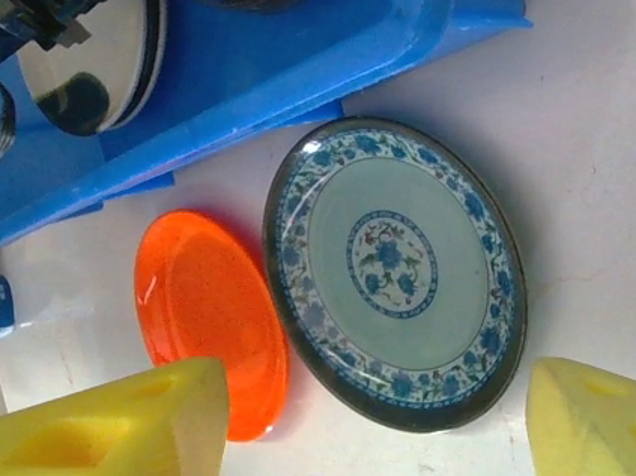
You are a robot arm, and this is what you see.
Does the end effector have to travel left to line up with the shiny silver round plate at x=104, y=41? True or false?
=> True.
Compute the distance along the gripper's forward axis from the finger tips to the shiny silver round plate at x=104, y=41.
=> 29.7 cm.
